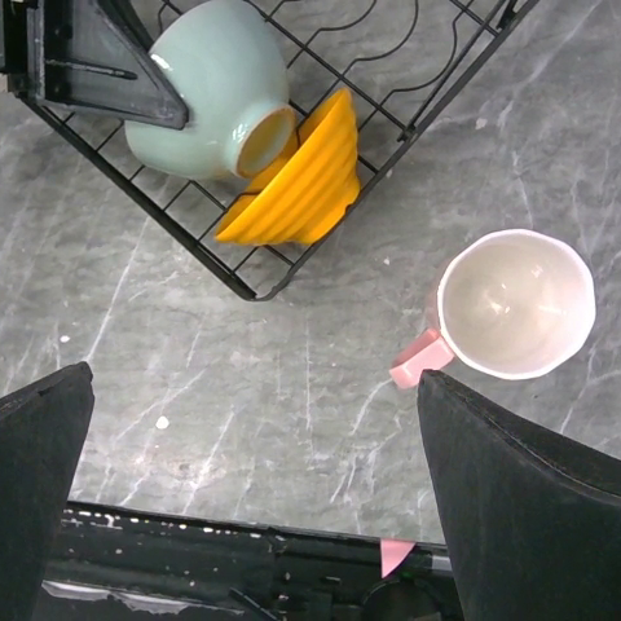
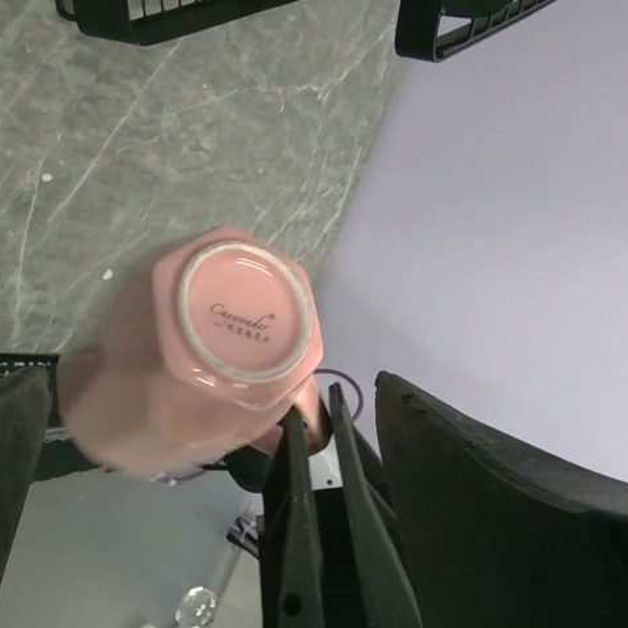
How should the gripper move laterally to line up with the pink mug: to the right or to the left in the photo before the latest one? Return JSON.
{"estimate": "right"}
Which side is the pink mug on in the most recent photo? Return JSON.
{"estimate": "left"}
